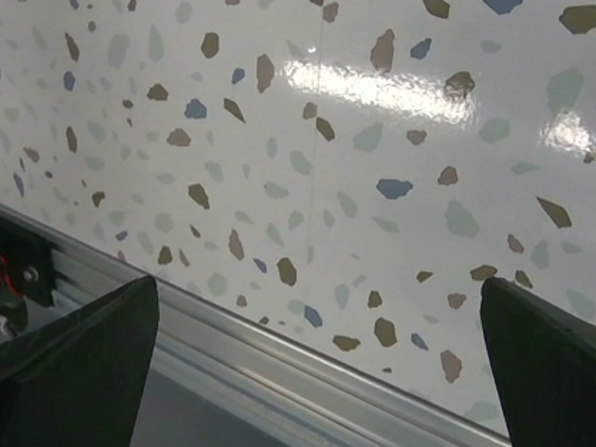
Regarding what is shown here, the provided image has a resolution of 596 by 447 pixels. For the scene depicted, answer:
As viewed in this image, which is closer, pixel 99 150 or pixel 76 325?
pixel 76 325

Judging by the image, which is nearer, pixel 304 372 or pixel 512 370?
pixel 512 370

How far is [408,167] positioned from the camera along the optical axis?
0.274m

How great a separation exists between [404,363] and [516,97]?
6.44 inches

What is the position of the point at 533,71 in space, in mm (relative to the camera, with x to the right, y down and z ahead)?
(97, -63, 226)

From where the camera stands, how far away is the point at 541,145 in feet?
0.769

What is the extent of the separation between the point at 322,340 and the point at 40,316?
33.5 cm

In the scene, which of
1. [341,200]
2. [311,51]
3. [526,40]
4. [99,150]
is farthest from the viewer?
[99,150]

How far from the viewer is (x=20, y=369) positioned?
0.087 m

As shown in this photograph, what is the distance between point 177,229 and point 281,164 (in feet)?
0.366

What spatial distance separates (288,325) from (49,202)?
0.246 metres

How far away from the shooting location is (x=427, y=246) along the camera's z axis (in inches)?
11.19

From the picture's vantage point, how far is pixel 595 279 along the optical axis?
24.1 cm

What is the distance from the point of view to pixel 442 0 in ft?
0.777

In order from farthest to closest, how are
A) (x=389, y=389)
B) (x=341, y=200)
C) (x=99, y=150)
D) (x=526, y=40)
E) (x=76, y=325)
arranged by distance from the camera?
(x=99, y=150), (x=389, y=389), (x=341, y=200), (x=526, y=40), (x=76, y=325)

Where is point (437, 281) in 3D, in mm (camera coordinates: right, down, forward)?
(72, 30, 288)

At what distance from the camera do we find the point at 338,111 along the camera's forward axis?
28.6cm

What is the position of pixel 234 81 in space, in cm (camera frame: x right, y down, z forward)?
(-3.5, -8.0, 31.7)

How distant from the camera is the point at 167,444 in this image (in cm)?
50.1

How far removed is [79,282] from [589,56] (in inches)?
16.90

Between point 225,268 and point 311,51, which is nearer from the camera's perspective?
point 311,51

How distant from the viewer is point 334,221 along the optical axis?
0.313m

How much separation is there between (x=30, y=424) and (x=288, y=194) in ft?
0.805
